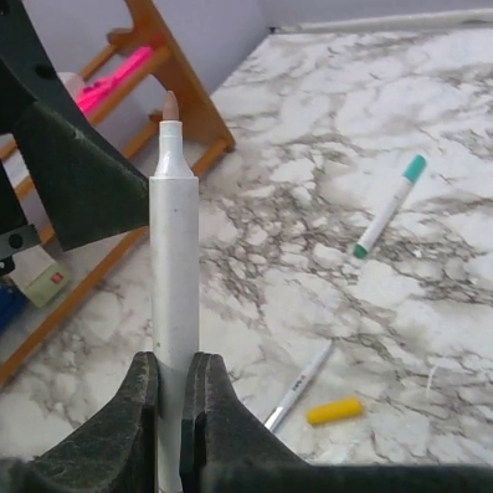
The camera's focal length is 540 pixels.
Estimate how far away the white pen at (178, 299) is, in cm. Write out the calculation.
True size ≈ 1.2 cm
Opposite edges: (151, 300), (197, 299)
Size in pixels = sqrt((197 - 151)^2 + (300 - 299)^2) = 46 px
Depth = focal length * true size / size in pixels = 540 * 1.2 / 46 = 14.1 cm
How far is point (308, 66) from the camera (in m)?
0.73
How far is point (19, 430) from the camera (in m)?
0.58
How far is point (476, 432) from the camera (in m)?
0.35
